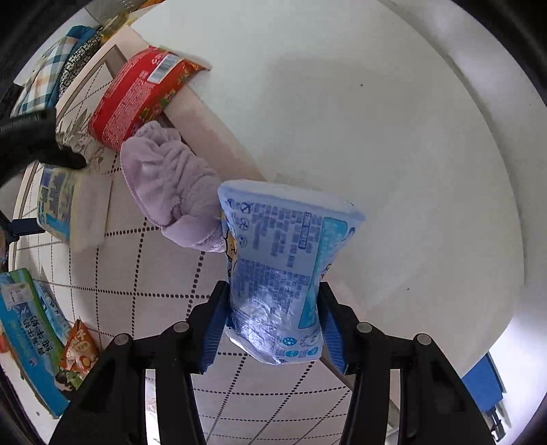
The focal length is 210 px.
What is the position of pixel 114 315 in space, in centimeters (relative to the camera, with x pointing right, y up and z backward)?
(-18.2, -9.7, -18.0)

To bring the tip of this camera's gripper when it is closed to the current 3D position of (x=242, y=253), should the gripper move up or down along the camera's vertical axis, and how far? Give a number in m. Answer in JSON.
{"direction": "up", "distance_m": 0.027}

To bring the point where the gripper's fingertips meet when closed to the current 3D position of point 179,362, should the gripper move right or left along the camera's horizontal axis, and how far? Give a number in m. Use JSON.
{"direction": "left", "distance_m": 0.031}

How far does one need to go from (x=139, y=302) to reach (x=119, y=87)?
0.21 meters

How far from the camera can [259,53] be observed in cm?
13.8

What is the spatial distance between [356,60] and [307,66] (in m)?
0.05

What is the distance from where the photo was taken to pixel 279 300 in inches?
3.79

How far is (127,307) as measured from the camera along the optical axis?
176 millimetres

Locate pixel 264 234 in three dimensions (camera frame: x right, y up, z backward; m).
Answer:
(-0.003, -0.001, -0.092)

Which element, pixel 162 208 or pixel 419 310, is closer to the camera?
pixel 162 208

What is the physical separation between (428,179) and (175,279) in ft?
0.79

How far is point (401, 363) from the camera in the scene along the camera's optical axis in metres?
0.06

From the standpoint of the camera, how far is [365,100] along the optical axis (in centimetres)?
13.9

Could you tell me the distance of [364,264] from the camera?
0.16 meters

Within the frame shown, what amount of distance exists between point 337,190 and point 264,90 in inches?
3.92

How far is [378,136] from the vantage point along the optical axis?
143 millimetres

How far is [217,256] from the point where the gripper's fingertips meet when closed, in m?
0.06

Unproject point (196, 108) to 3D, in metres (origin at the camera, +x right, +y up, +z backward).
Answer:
(-0.063, 0.104, -0.147)

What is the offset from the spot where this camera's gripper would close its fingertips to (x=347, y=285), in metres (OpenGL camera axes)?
(0.061, -0.007, -0.030)

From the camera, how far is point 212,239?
0.14m

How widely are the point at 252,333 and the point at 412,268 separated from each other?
145mm

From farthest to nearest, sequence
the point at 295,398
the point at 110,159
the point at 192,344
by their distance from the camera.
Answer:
1. the point at 295,398
2. the point at 110,159
3. the point at 192,344

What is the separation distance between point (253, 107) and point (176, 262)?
14.2cm

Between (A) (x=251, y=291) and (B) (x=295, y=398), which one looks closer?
(A) (x=251, y=291)

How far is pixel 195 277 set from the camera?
6.51 inches

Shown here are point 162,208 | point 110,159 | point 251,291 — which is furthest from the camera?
point 110,159
